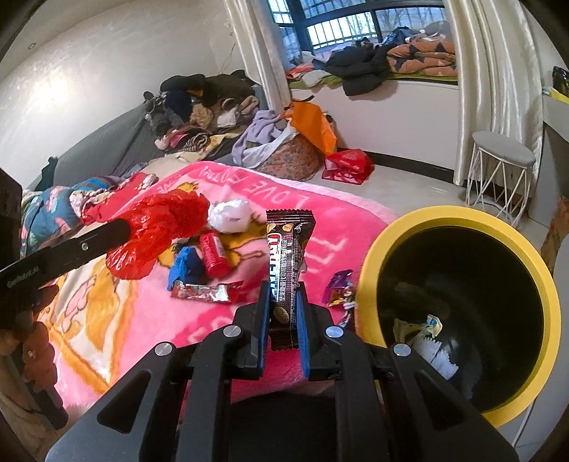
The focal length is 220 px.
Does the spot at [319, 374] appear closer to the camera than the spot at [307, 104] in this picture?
yes
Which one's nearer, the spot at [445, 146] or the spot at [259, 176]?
the spot at [259, 176]
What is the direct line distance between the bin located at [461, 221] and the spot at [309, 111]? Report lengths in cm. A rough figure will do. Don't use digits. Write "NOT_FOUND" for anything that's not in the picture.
one hundred forty-two centimetres
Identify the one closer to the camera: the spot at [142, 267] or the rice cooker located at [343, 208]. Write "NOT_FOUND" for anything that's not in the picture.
NOT_FOUND
